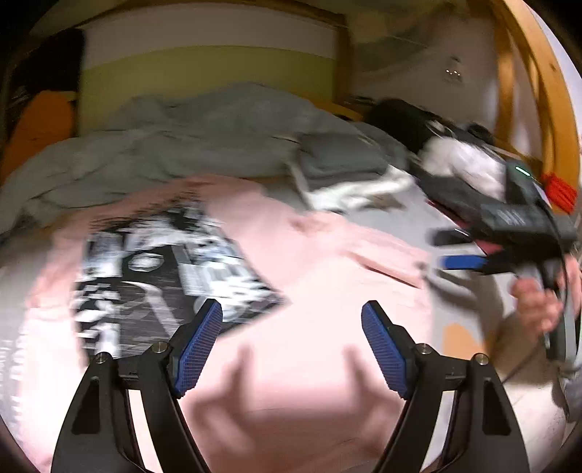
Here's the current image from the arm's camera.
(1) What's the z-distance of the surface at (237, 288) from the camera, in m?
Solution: 0.239 metres
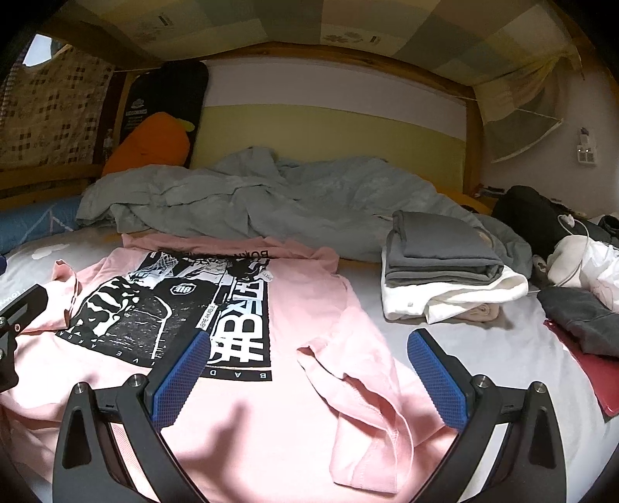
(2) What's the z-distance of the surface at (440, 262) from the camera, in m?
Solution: 0.261 metres
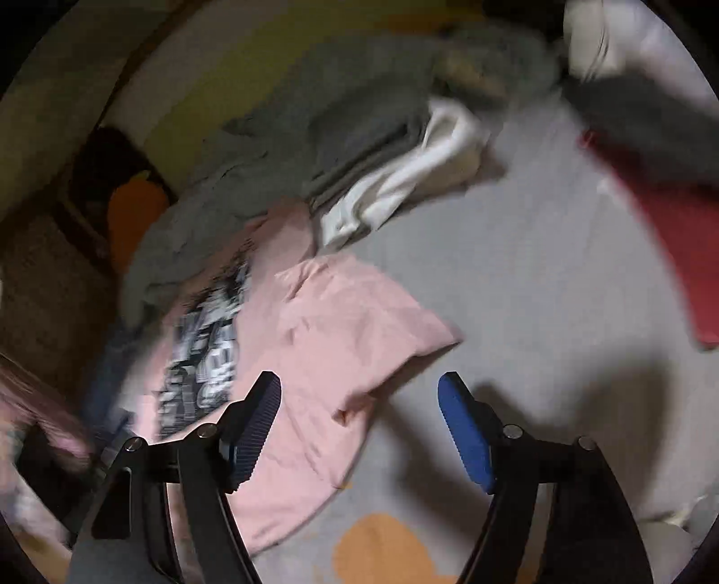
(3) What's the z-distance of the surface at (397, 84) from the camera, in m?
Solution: 0.207 metres
